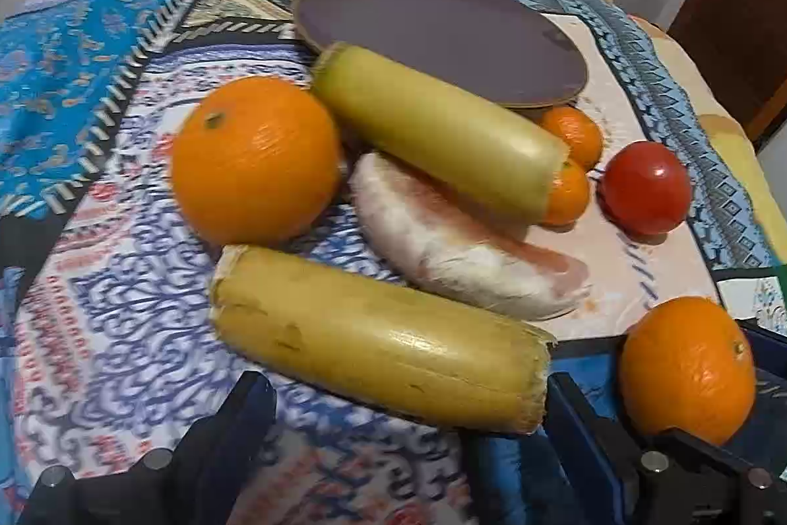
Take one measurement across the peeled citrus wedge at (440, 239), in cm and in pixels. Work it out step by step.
Real span ≈ 9.9 cm
Opposite edges: (351, 198), (581, 305)
Apparent span = √((581 − 351)² + (305 − 198)²) = 254 px
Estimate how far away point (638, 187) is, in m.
0.172
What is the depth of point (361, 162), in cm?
15.8
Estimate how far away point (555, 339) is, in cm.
14.5
